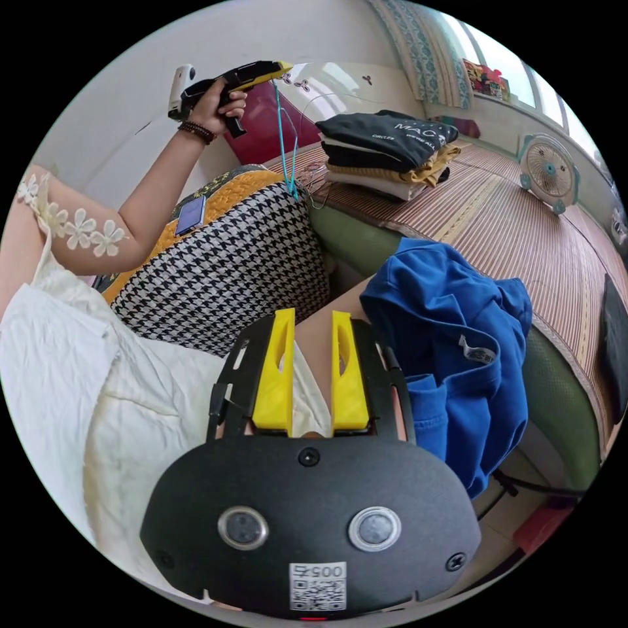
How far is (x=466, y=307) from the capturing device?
8.36 inches

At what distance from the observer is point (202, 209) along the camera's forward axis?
1.672 ft

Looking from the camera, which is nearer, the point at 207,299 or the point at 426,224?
the point at 426,224

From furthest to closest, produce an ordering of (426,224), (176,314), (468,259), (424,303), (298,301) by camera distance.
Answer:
(298,301), (176,314), (426,224), (468,259), (424,303)

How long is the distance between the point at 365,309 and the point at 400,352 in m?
0.087

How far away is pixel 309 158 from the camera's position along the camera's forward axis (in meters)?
0.838

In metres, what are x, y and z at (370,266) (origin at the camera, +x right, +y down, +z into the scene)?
(0.166, -0.159, 0.534)

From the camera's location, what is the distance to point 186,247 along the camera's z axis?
44.4 centimetres

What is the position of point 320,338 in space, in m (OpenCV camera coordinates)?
(0.006, 0.034, 0.308)

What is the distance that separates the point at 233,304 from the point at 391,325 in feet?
1.858

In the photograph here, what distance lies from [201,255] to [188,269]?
0.059m

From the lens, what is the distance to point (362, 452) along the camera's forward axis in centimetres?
4.6

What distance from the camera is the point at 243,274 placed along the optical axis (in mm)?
599

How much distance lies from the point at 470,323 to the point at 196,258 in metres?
0.664

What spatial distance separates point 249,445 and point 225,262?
0.597m

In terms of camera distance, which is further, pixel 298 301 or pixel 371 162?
pixel 298 301

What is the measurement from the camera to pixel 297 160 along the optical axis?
2.730 ft

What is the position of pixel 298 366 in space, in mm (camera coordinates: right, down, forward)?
(-28, 76, 281)

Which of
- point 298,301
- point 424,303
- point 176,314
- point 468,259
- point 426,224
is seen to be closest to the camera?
point 424,303

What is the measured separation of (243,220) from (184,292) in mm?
293

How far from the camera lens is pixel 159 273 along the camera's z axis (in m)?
0.421

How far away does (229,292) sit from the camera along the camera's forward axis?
0.602 m

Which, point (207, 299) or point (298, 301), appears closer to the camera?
point (207, 299)
